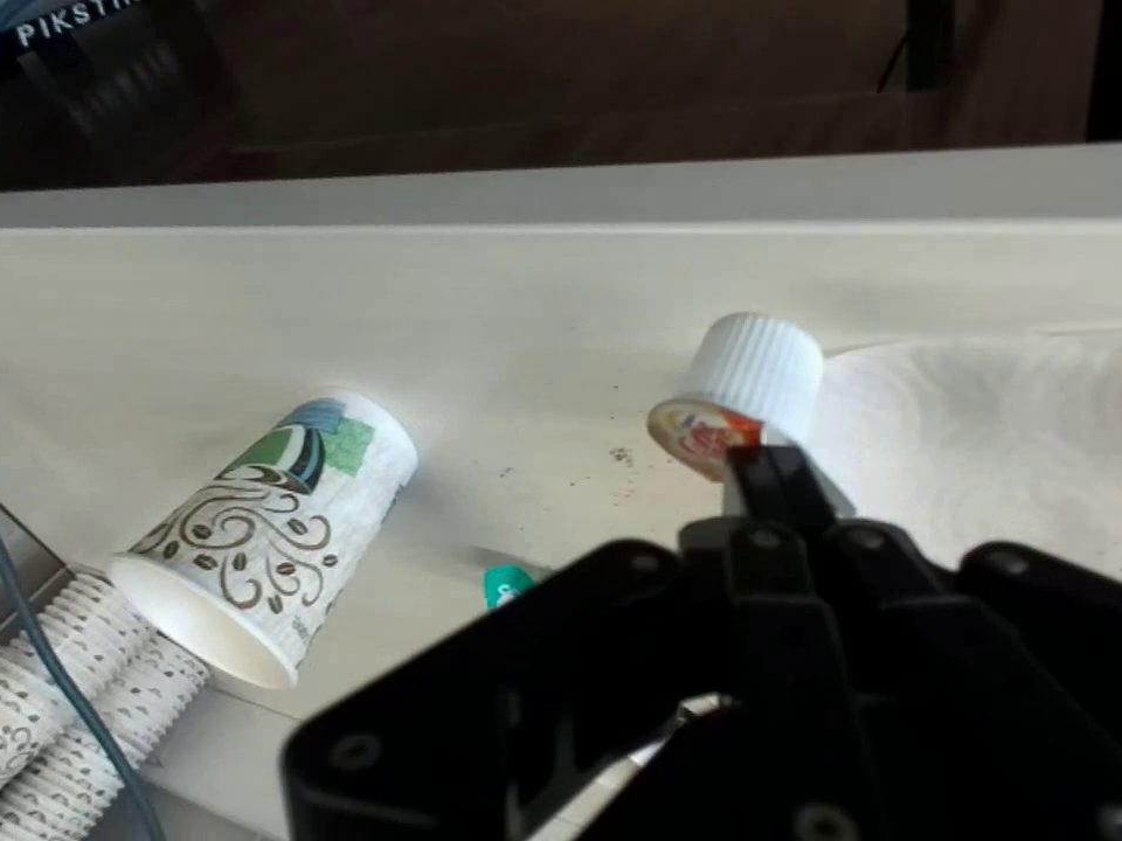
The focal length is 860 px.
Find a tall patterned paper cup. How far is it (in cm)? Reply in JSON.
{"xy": [233, 576], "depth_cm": 32.2}
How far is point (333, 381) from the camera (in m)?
0.389
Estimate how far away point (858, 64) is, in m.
0.315
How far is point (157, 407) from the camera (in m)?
0.485
